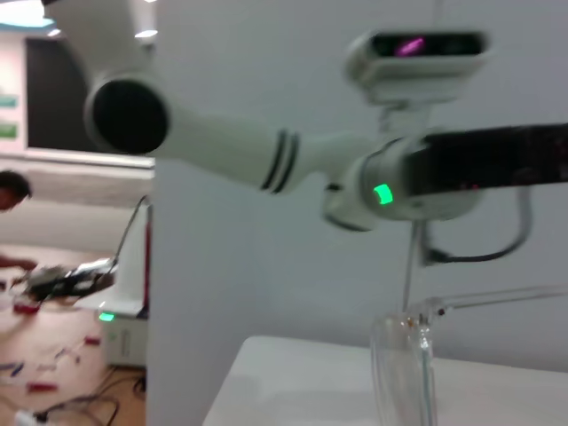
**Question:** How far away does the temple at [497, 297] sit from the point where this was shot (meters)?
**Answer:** 0.712 m

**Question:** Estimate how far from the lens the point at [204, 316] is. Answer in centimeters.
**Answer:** 78.6 cm

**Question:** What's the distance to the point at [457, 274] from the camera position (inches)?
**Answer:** 28.1 in

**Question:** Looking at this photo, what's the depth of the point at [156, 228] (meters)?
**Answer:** 0.782 m

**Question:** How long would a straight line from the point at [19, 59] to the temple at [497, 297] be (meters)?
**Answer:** 5.519 m

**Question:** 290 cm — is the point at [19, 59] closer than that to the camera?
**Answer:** no

